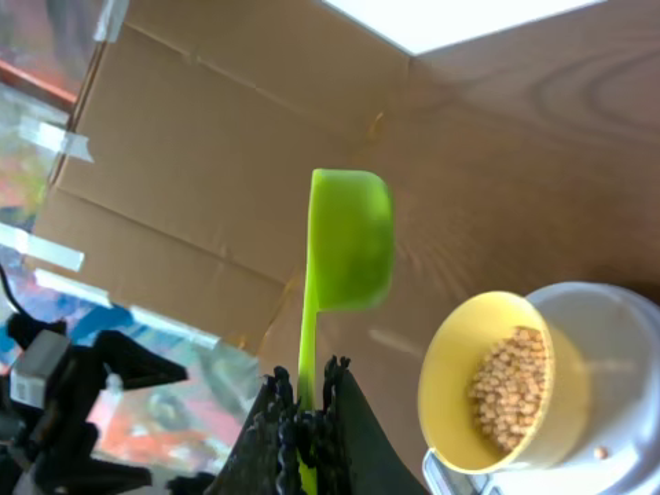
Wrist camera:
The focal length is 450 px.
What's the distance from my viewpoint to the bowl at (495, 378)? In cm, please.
Maybe 33.0 cm.

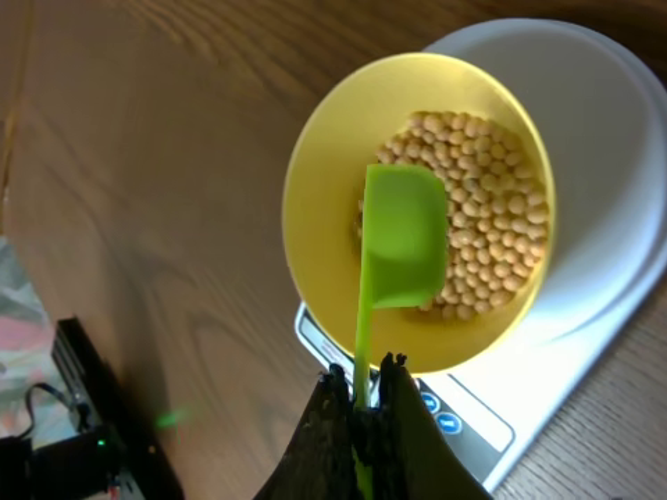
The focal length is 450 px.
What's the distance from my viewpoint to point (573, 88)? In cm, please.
Maybe 16.5 cm.

